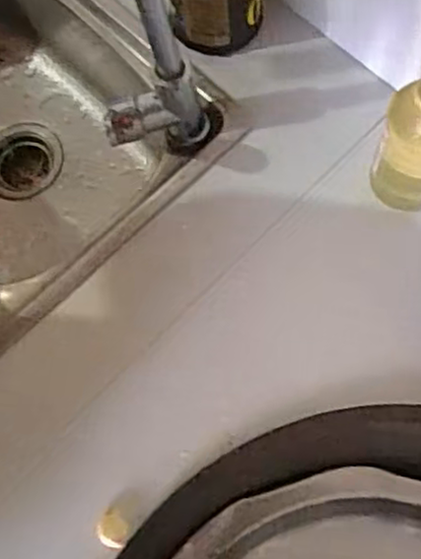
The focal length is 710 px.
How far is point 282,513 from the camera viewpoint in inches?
25.56

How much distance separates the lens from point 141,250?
0.697 metres

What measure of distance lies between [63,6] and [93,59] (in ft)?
0.355

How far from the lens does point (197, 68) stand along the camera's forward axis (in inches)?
29.43

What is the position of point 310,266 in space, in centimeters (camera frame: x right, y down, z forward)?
(9.7, -1.5, 68.6)

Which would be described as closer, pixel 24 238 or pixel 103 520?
pixel 103 520

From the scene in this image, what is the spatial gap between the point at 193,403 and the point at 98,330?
0.376ft

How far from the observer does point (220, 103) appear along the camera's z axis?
737mm

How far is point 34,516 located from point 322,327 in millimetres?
294

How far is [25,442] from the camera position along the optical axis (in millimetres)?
656

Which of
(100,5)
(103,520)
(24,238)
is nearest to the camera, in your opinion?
(103,520)

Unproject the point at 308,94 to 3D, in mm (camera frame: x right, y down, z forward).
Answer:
(103, -196, 729)

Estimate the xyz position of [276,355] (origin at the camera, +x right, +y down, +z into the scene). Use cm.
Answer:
(6.2, 6.8, 66.4)

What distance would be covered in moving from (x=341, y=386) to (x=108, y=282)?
0.238 metres

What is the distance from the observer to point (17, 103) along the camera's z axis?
0.994 metres

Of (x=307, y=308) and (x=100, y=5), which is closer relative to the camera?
(x=307, y=308)

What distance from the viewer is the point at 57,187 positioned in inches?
36.49

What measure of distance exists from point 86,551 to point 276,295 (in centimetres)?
26.9

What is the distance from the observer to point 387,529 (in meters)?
0.646

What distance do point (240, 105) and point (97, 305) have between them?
25.2cm

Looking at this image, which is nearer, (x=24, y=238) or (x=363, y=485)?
(x=363, y=485)

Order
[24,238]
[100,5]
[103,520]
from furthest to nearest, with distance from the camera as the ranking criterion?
[24,238], [100,5], [103,520]

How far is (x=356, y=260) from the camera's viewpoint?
2.232ft
